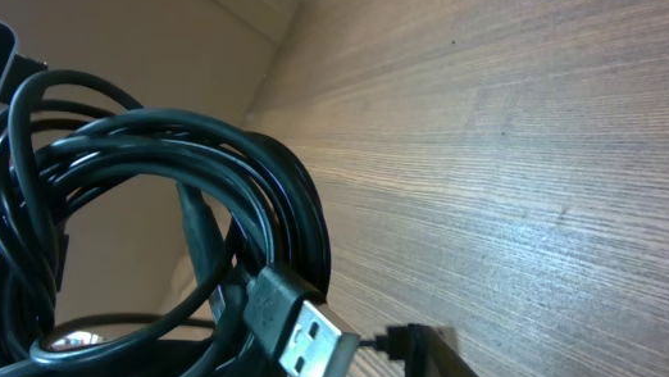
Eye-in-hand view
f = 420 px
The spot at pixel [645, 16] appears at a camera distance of 24.6 centimetres.
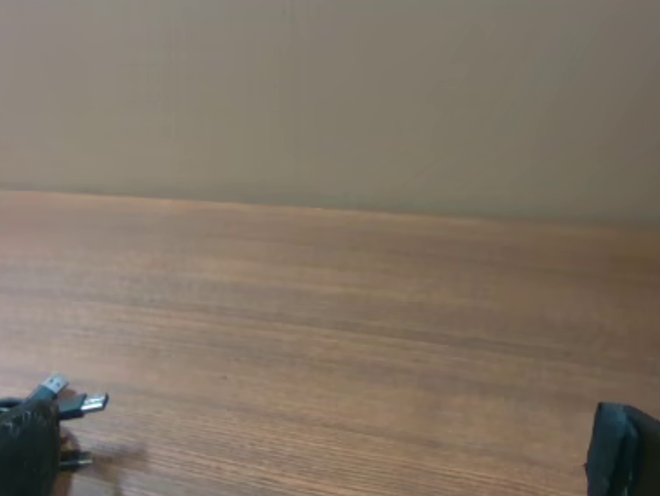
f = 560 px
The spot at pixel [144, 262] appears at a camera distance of 56.0 centimetres.
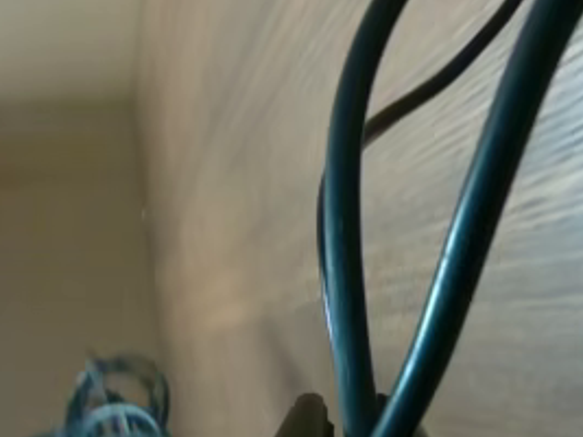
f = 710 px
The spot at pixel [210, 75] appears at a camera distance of 53.2 centimetres.
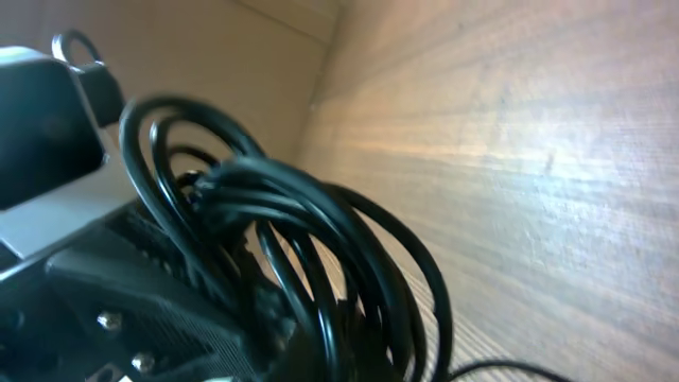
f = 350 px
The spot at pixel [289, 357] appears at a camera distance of 6.2 centimetres.
